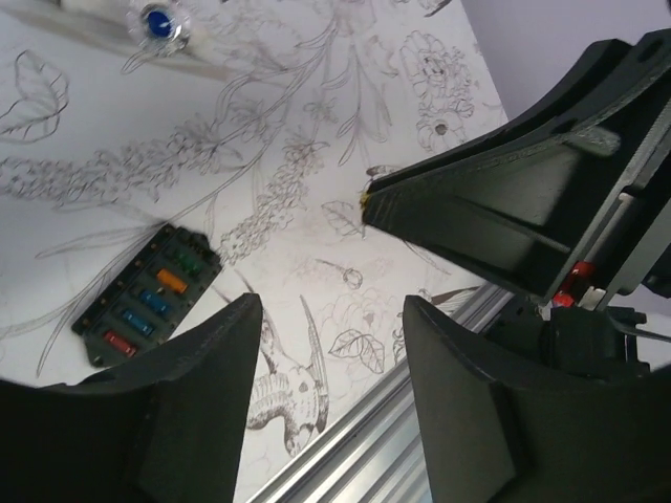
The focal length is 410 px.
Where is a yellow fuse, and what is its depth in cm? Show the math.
Pixel: (166, 277)
Edges: (158, 272), (185, 291)
Span in pixels = √((185 - 158)² + (291 - 272)²) = 33 px
Actual span ≈ 2.0 cm
Distance from the camera = focal length × actual span / span in pixels = 410 × 2.0 / 33 = 24.8 cm
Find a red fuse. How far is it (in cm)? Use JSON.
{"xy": [122, 345], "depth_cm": 24.0}
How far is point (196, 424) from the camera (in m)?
0.082
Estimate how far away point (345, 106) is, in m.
0.425
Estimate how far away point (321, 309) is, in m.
0.367
